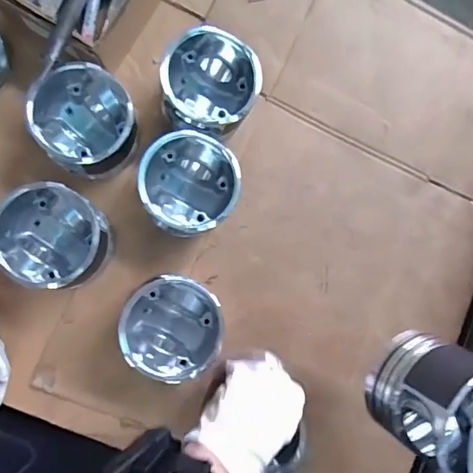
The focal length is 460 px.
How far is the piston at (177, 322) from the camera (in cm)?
55.3
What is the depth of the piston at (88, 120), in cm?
55.1
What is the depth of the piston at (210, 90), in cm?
57.2
